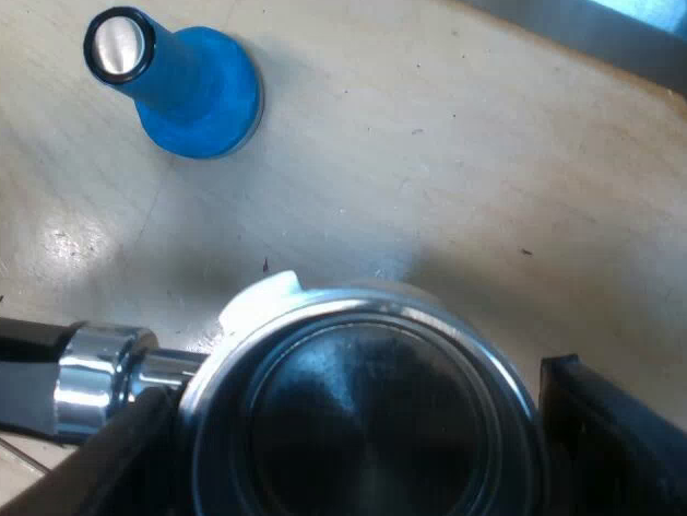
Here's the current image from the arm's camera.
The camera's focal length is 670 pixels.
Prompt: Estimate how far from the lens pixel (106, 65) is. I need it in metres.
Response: 0.210 metres

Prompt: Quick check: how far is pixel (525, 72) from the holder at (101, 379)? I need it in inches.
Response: 7.6 inches

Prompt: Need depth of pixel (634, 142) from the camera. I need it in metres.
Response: 0.247 metres

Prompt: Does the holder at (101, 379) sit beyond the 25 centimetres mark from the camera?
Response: no

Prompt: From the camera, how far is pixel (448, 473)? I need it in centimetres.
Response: 12.0 centimetres

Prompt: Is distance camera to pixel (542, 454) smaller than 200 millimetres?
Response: yes

